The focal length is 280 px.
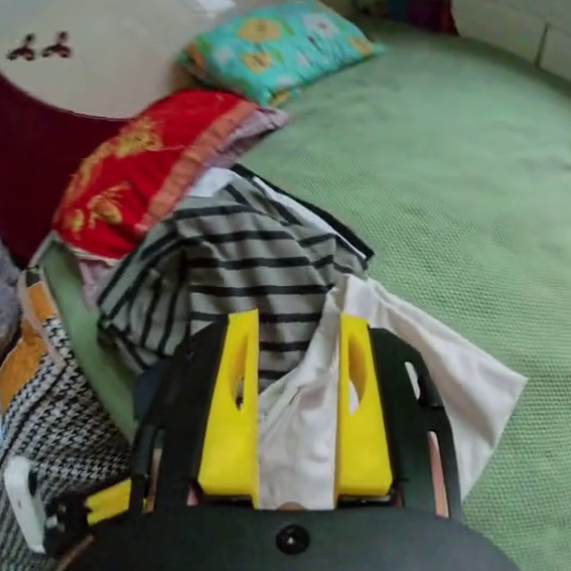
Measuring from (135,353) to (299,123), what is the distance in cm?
58.8

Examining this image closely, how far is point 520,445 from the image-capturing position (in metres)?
0.22

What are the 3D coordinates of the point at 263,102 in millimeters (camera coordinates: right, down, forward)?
(-58, -445, 613)

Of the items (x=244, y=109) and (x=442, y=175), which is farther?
(x=244, y=109)

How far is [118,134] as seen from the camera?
609 millimetres

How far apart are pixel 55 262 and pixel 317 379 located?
75.3cm

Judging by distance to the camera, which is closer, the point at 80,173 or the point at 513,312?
the point at 513,312

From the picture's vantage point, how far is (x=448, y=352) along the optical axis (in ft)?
0.95

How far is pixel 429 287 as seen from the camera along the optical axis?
0.34m

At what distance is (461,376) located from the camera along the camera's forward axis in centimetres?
27.5

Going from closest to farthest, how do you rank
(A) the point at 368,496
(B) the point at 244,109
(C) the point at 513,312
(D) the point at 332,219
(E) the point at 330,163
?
(A) the point at 368,496 < (C) the point at 513,312 < (D) the point at 332,219 < (E) the point at 330,163 < (B) the point at 244,109

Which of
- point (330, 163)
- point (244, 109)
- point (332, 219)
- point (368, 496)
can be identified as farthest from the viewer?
point (244, 109)

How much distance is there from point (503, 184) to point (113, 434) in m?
1.09

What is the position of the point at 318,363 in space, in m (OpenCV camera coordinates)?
(0.039, 0.091, 0.323)

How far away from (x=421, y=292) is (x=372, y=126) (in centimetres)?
40.3

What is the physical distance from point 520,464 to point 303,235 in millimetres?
396

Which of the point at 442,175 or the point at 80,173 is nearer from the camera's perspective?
the point at 442,175

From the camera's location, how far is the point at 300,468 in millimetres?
266

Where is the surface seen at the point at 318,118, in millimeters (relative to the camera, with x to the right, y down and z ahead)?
(72, -394, 603)

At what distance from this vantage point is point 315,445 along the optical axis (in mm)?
278

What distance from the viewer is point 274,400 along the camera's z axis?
12.26 inches

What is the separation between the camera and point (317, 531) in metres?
0.04

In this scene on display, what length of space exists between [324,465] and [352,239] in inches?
11.71
